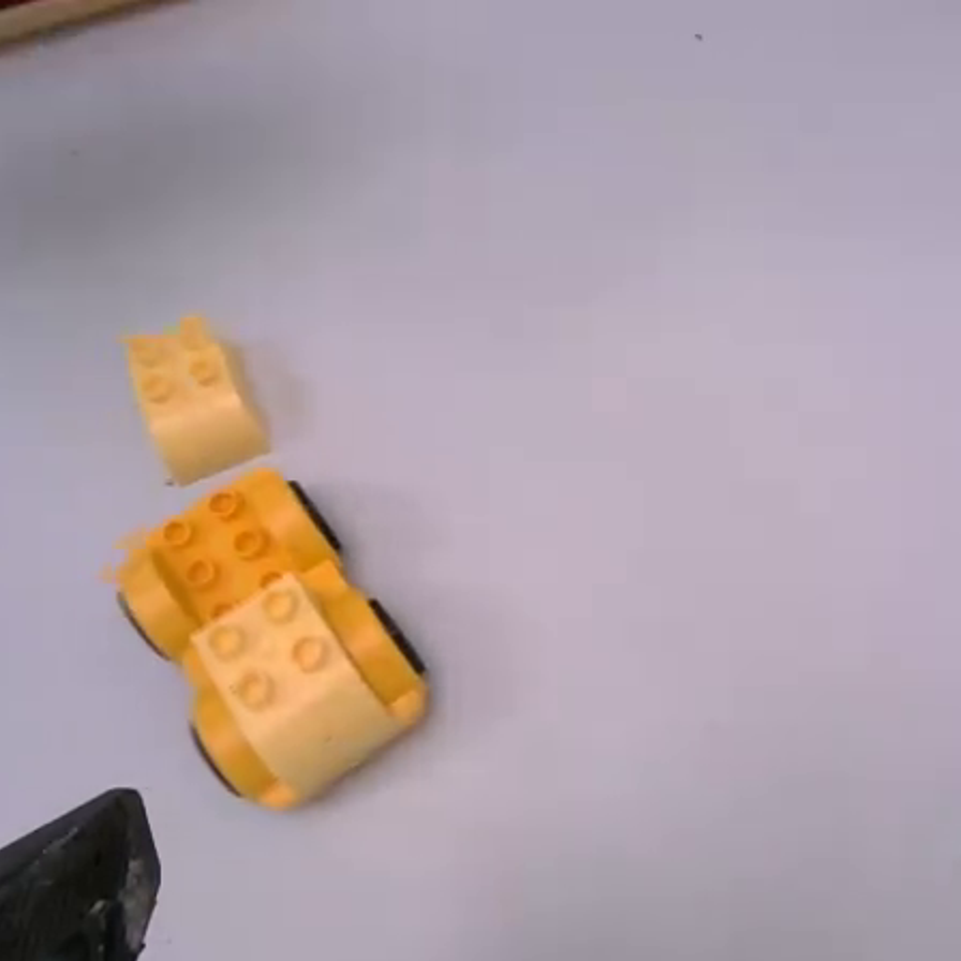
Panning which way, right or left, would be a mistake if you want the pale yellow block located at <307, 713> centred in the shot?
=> right
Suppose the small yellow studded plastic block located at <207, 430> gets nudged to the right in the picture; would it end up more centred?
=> yes
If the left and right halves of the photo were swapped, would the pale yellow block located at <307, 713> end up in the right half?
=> yes
